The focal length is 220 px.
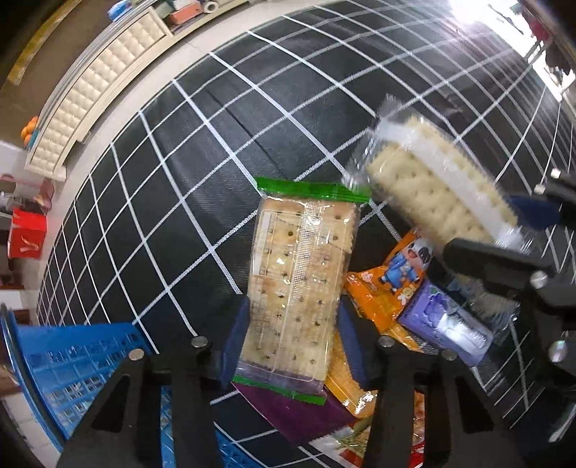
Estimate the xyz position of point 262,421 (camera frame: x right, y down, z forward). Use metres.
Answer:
(-0.022, 0.139, 0.127)

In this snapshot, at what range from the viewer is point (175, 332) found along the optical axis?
0.468 feet

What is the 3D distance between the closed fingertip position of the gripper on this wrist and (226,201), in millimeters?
77

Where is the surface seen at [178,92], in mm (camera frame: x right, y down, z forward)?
(-114, -151, 164)

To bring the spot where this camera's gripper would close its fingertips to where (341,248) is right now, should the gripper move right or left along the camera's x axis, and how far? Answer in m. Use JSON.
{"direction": "right", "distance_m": 0.027}

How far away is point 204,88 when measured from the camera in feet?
0.521

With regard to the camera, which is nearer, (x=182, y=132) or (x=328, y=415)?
(x=328, y=415)

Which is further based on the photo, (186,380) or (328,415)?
(328,415)

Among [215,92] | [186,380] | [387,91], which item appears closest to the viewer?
[186,380]

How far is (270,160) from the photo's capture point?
0.466 feet

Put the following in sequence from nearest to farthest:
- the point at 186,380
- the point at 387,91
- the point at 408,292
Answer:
the point at 186,380 → the point at 408,292 → the point at 387,91

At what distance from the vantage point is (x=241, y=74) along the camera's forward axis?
154mm

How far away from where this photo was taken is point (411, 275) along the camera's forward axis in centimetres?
10.1

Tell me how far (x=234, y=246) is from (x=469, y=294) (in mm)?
156

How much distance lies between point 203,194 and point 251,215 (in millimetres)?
41

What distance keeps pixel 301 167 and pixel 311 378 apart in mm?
128

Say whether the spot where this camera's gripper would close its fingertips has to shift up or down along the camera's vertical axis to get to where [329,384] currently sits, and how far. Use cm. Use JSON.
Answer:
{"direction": "down", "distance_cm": 5.2}

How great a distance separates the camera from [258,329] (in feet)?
0.372

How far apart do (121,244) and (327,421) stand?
219 millimetres

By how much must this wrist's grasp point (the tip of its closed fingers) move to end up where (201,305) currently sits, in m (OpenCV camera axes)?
(-0.063, 0.010, 0.010)

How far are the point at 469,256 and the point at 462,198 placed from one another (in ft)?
0.083

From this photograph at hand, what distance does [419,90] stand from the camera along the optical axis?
130 millimetres

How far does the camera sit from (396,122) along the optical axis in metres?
0.085

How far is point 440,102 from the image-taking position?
0.126 m

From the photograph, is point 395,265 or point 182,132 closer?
point 395,265

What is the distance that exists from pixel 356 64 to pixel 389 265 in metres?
0.169

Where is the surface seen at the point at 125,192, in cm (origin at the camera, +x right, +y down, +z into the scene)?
(-15.8, -4.6, 16.2)
